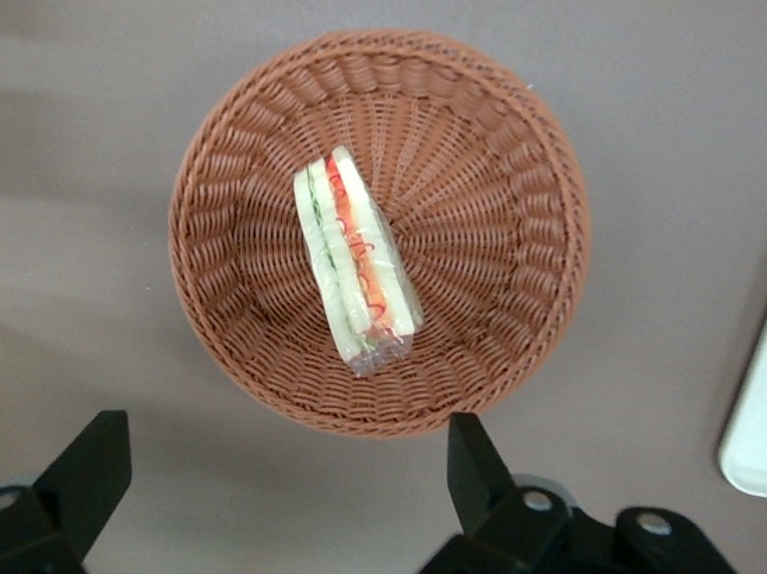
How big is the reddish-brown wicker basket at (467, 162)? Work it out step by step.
True size: about 29.1 cm
Edge pixels: (234, 379), (526, 86)
Size in pixels = sqrt((526 - 234)^2 + (379 - 86)^2) = 414 px
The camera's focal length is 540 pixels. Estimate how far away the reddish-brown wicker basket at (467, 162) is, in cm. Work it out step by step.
Depth = focal length * true size / size in pixels = 540 * 29.1 / 414 = 38.0 cm
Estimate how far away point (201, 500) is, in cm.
50.0
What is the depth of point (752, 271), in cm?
41.8
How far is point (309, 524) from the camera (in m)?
0.497
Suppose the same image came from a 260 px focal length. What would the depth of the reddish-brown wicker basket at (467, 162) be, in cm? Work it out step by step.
Depth = focal length * true size / size in pixels = 260 * 29.1 / 414 = 18.3 cm
